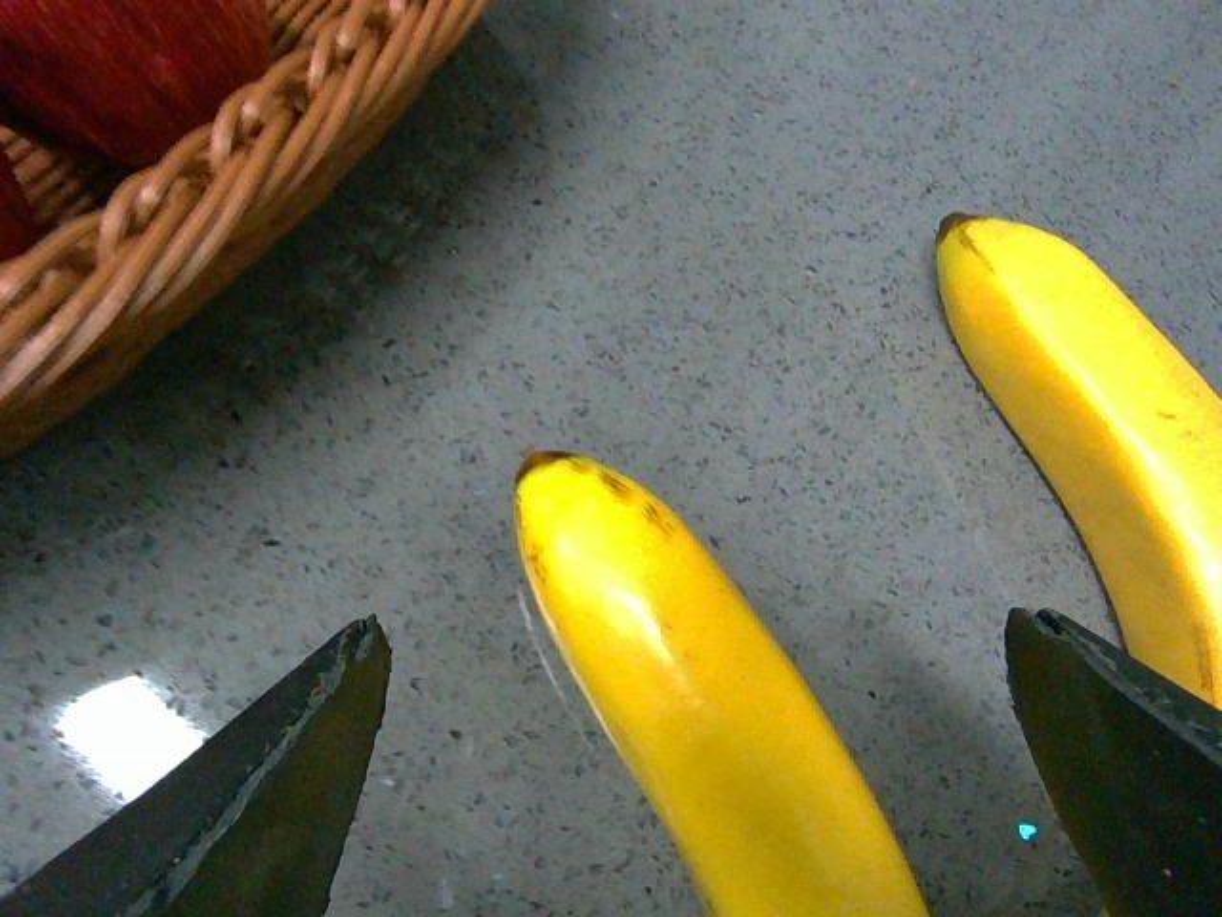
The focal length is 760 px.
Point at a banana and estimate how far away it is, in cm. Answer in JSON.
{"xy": [711, 717], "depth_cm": 13.7}
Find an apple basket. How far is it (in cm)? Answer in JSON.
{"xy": [142, 247], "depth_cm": 12.8}
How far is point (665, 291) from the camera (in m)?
0.215
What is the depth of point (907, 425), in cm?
20.9
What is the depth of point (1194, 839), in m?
0.068
